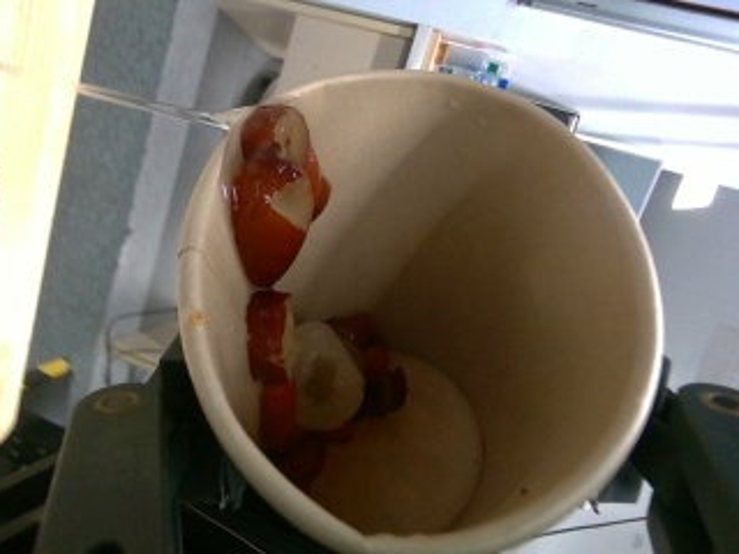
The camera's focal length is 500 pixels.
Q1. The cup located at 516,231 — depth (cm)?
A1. 11 centimetres

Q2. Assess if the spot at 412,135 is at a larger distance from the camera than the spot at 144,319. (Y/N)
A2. N

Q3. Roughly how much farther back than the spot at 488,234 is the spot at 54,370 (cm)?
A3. 124 centimetres

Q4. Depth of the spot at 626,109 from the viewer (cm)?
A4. 151 centimetres

